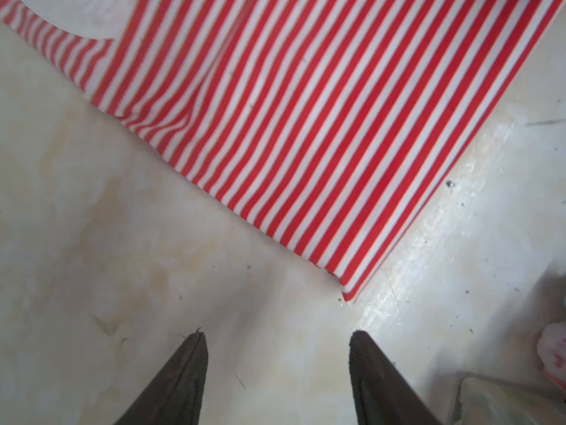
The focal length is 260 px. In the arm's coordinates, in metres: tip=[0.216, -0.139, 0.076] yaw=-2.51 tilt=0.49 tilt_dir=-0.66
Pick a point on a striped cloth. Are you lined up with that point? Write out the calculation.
Striped cloth: pixel (314, 91)
Going straight down, the gripper lands at: (288, 287)
Error right in the image ≈ 0.015 m
Error up in the image ≈ 0.113 m
Image right, in the arm's axes = (cos(yaw), sin(yaw)) = (cos(-2.51), sin(-2.51)) = (-0.807, -0.590)
Image up, in the arm's axes = (-sin(yaw), cos(yaw)) = (0.590, -0.807)
Move = error right * image right + error up * image up = 0.015 * (-0.807, -0.590) + 0.113 * (0.590, -0.807) = (0.055, -0.100) m
Goal = tip + move = (0.216, -0.139) + (0.055, -0.100) = (0.271, -0.239) m
Distance to move = sqrt(0.055^2 + (-0.100)^2) = 0.114 m
Lined up (within 0.02 m)? 0.114 >= 0.02, so no
